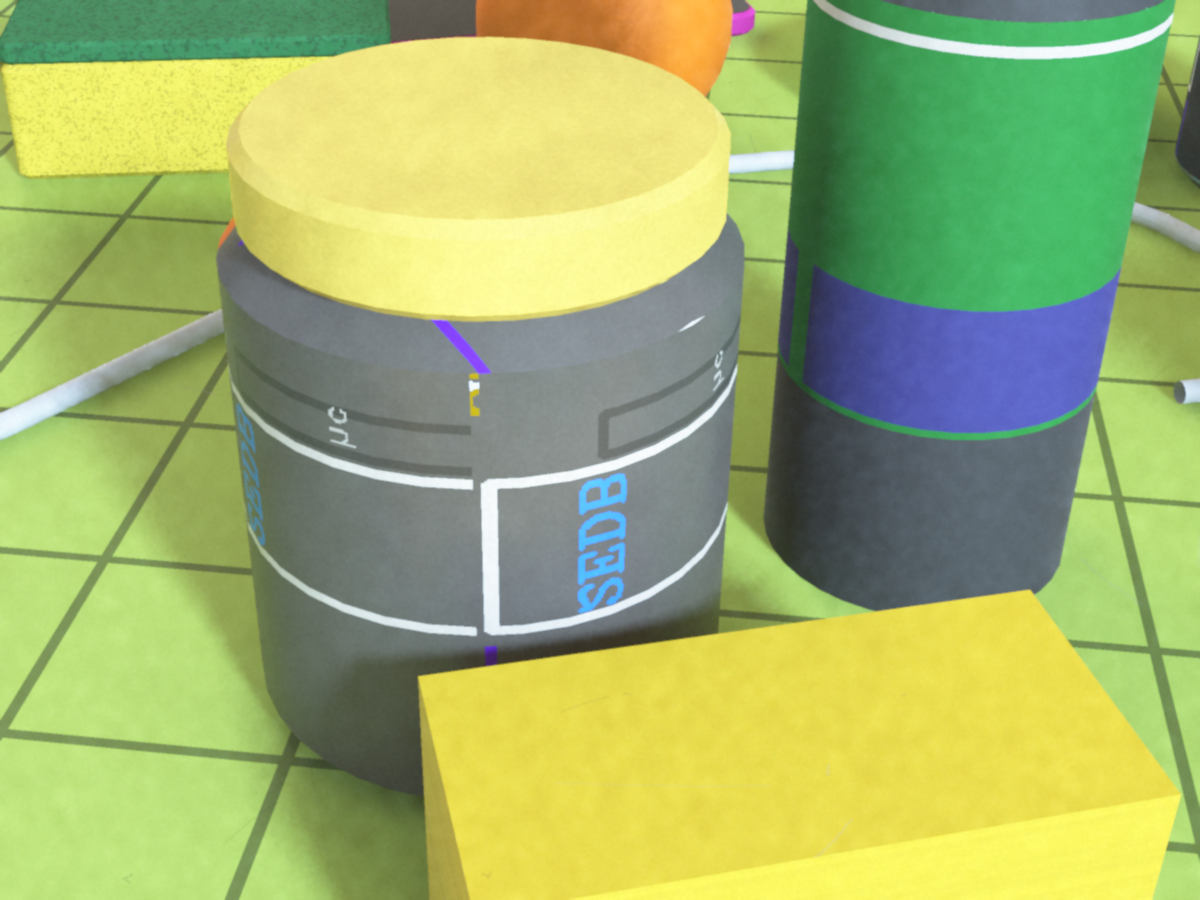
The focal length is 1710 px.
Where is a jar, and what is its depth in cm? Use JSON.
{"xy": [475, 371], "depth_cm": 22.8}
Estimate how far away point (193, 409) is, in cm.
37.9
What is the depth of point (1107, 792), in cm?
21.8
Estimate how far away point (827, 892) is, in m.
0.211
